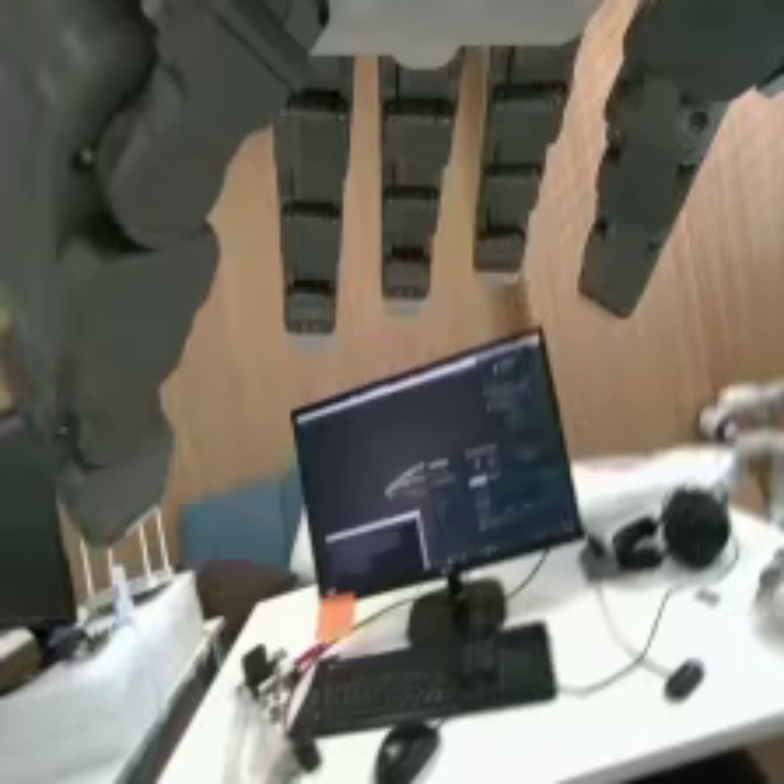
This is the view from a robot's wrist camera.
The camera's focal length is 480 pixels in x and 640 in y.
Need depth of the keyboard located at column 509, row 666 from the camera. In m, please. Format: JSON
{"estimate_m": 0.783}

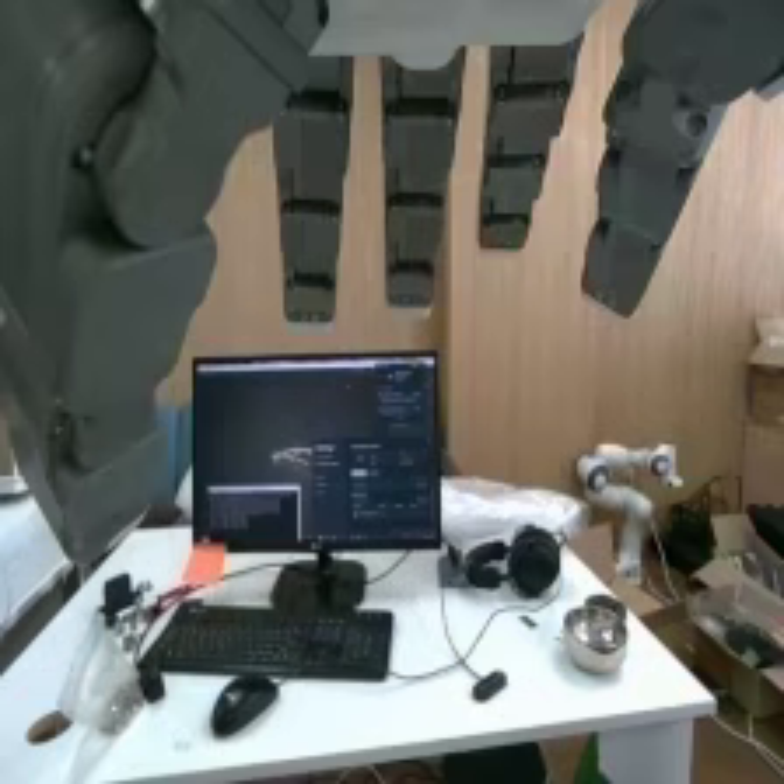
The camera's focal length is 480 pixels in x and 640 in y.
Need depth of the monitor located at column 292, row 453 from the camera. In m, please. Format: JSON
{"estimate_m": 1.043}

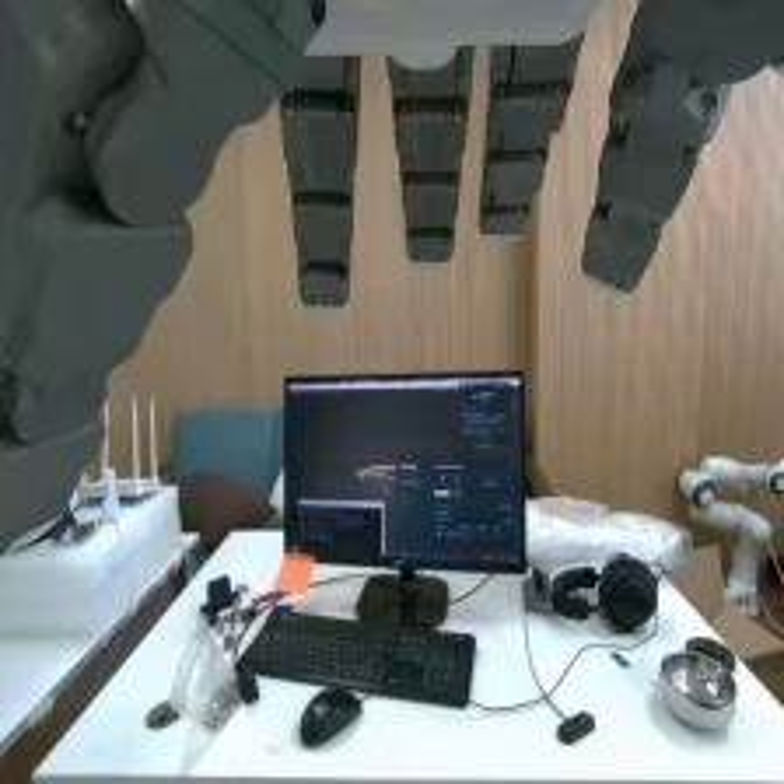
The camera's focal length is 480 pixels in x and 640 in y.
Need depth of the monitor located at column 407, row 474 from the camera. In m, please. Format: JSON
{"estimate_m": 1.059}

